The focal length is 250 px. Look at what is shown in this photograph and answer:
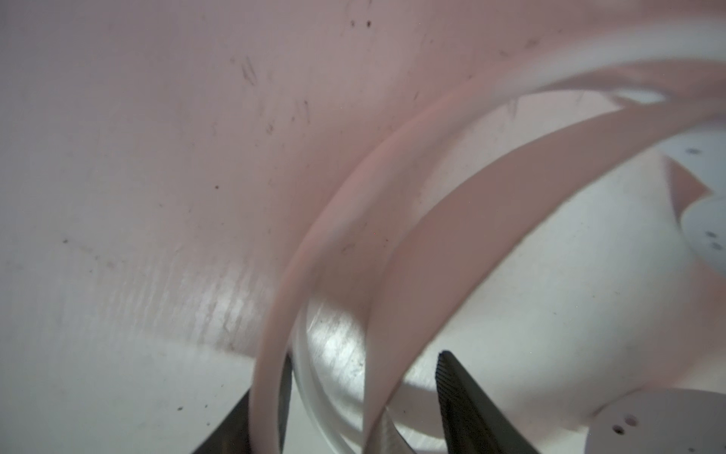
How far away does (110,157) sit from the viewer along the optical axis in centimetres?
7.4

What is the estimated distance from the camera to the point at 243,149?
0.257 feet

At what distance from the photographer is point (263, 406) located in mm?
75

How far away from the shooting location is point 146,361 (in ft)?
0.30

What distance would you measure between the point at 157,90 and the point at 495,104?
104 millimetres

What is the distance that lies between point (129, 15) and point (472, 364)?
6.43 inches

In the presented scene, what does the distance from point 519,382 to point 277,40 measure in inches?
6.41

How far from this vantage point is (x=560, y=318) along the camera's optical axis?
11.4 cm

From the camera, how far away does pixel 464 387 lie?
71 mm

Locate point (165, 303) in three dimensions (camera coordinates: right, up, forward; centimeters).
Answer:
(-6.9, -2.6, 8.7)

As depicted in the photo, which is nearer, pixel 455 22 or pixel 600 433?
pixel 455 22

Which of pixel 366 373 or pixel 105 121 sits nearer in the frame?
pixel 105 121

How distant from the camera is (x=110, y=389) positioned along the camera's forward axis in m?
0.09

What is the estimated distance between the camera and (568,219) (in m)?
0.10

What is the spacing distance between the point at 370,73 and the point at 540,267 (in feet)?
0.32

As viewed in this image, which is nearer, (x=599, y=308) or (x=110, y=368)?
(x=110, y=368)

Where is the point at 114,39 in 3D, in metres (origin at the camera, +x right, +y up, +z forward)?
(-0.067, 0.046, 0.067)

